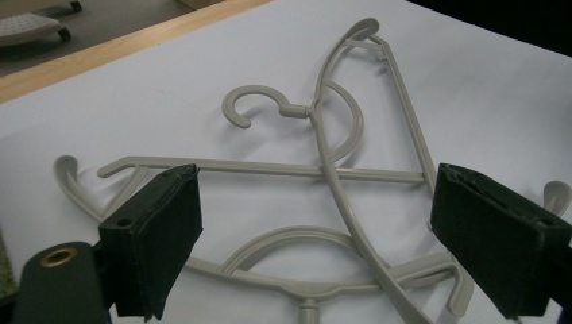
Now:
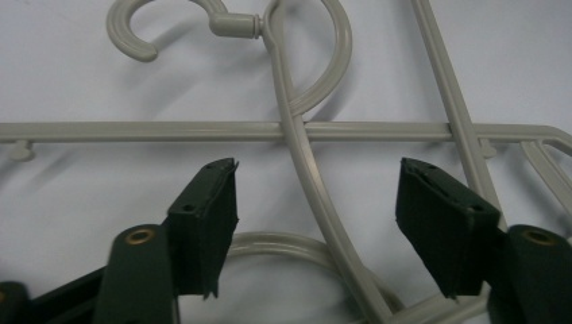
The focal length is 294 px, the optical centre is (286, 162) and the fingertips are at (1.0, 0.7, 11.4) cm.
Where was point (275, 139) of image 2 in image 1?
[317, 176]
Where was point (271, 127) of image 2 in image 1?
[315, 169]
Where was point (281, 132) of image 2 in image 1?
[321, 172]
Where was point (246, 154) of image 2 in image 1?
[297, 185]
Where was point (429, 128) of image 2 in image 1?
[411, 175]
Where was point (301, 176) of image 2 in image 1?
[335, 197]
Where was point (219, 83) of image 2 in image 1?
[280, 143]
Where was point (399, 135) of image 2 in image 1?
[393, 178]
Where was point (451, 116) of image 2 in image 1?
[424, 169]
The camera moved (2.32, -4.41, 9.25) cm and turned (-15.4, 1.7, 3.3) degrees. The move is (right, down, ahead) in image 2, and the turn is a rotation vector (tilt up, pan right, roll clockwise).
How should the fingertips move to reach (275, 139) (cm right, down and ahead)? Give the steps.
In image 1: (317, 176)
Lens distortion: small
Corrected for the turn = (317, 176) rotated by (15.4, -1.7, -3.3) degrees = (307, 94)
Shift in y = 94 - 139 = -45 px
Pixels from centre = 94 - 162 = -68 px
Depth = (focal length × move down - pixels from centre × move ahead) / shift = (294 × (-4.41) - (-68) × 9.25) / (-45) = (-1296.54 - (-629)) / (-45) = -667.54 / (-45) = 14.8 cm
Right of the camera = (x - centre x) × depth / focal length = (275 - 286) × 14.8 / 294 = -0.6 cm
Down from the camera = (y - centre y) × depth / focal length = (139 - 162) × 14.8 / 294 = -1.2 cm
From the fingertips = (right, down, depth) - fingertips = (-0.6, -1.2, 14.8) - (1.0, 0.7, 11.4) = (-1.6, -1.9, 3.4) cm
Between the fingers? no
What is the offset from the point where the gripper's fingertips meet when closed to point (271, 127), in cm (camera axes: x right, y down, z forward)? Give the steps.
In image 1: (315, 169)
Lens distortion: small
Corrected for the turn = (315, 169) rotated by (15.4, -1.7, -3.3) degrees = (305, 87)
Shift in y = 87 - 127 = -40 px
Pixels from centre = 87 - 162 = -75 px
Depth = (focal length × move down - pixels from centre × move ahead) / shift = (294 × (-4.41) - (-75) × 9.25) / (-40) = (-1296.54 - (-693.75)) / (-40) = -602.79 / (-40) = 15.1 cm
Right of the camera = (x - centre x) × depth / focal length = (271 - 286) × 15.1 / 294 = -0.8 cm
Down from the camera = (y - centre y) × depth / focal length = (127 - 162) × 15.1 / 294 = -1.8 cm
From the fingertips = (right, down, depth) - fingertips = (-0.8, -1.8, 15.1) - (1.0, 0.7, 11.4) = (-1.8, -2.5, 3.7) cm
Between the fingers? no
